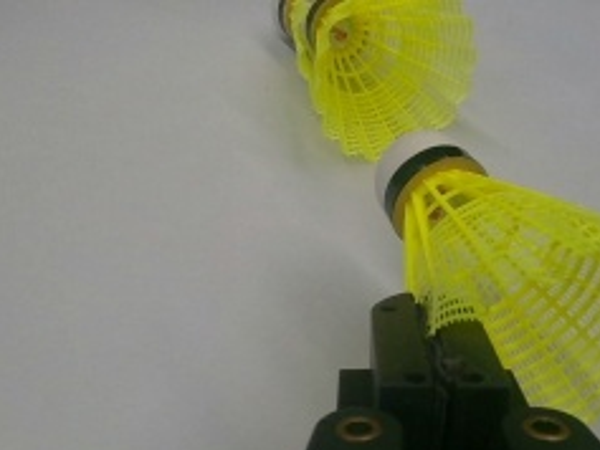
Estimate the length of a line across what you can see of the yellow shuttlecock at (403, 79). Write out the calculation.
True size ~ 6.4 cm
Opposite edges: (307, 79), (469, 79)
Size in pixels = 469 - 307 = 162 px
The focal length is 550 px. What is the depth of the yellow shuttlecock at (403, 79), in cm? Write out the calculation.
Distance = focal length * true size / size in pixels = 550 * 6.4 / 162 = 21.7 cm
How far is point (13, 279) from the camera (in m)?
0.162
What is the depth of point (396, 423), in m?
0.071
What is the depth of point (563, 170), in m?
0.227
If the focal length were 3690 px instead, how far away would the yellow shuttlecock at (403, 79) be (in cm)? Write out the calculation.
Distance = focal length * true size / size in pixels = 3690 * 6.4 / 162 = 145.8 cm
